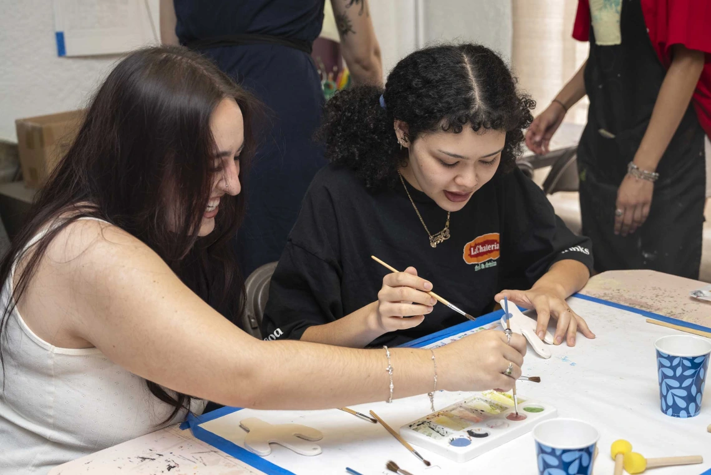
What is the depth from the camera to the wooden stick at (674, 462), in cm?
98.3
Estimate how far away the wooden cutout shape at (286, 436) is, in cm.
108.8
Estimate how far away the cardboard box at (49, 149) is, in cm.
284.2
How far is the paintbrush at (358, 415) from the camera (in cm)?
115.7
